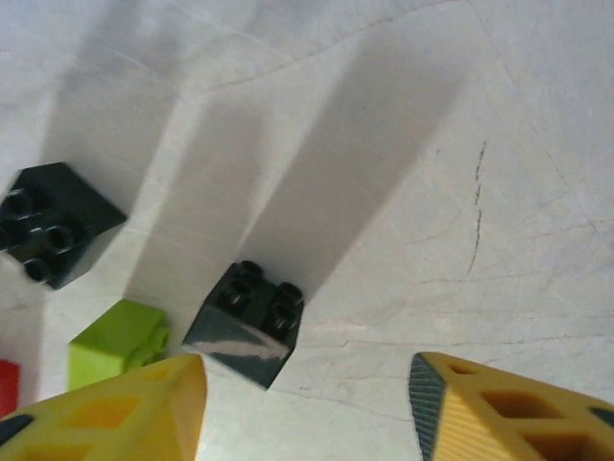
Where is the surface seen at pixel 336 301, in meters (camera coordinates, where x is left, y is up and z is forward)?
(-0.013, -0.026, 0.143)

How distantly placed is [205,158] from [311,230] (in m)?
0.045

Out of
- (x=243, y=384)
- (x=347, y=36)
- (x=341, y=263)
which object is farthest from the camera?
(x=243, y=384)

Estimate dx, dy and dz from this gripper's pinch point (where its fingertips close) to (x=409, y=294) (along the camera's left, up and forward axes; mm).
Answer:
(-38, 12, 46)

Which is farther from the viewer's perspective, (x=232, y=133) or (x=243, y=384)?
(x=243, y=384)

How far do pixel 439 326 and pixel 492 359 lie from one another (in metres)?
0.025

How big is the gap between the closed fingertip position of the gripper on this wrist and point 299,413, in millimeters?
80

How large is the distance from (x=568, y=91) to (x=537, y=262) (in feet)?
0.184

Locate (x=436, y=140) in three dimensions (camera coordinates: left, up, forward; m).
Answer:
(-0.044, 0.030, 0.122)

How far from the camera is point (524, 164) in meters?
0.121

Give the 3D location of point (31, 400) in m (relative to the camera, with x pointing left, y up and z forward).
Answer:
(0.127, -0.079, 0.175)

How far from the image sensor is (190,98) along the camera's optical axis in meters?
0.126

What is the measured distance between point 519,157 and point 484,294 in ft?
0.161

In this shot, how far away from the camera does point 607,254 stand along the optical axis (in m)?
0.127

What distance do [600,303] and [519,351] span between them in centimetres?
3.2

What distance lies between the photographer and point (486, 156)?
12.2 centimetres

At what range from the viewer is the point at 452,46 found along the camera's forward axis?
0.372ft

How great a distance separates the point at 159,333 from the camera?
0.146 m

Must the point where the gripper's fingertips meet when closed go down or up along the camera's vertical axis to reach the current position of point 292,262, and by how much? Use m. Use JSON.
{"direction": "up", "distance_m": 0.024}

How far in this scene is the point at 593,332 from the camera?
136 mm

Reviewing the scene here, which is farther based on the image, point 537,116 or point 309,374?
point 309,374

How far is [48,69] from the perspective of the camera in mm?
128

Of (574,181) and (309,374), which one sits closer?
(574,181)

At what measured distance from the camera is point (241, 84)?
12.3cm

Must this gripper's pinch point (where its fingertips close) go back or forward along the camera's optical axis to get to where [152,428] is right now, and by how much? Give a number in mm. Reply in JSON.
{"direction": "back", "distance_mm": 30}

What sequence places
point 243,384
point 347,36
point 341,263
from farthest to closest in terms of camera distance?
1. point 243,384
2. point 341,263
3. point 347,36

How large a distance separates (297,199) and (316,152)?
17mm
